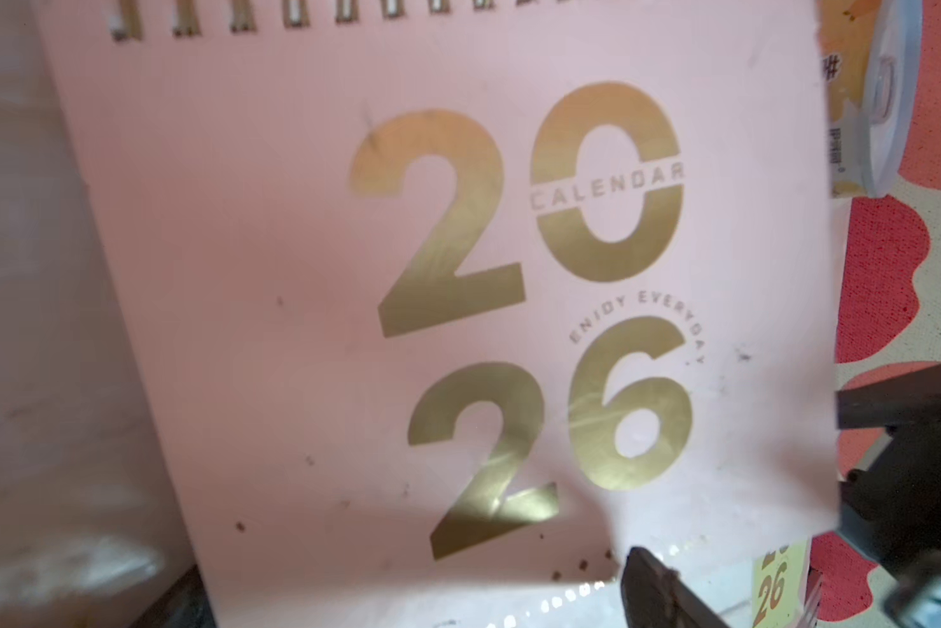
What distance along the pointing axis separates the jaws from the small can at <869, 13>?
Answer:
Roughly 110 millimetres
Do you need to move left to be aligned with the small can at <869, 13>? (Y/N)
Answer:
N
